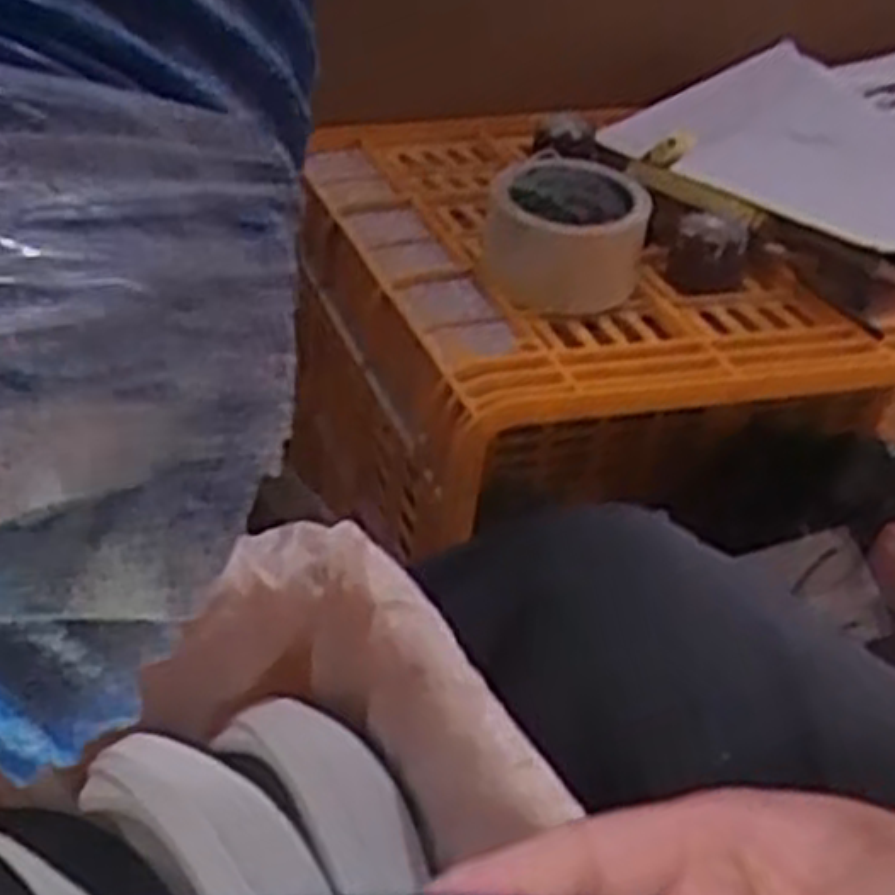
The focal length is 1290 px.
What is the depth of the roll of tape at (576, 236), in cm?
81.6
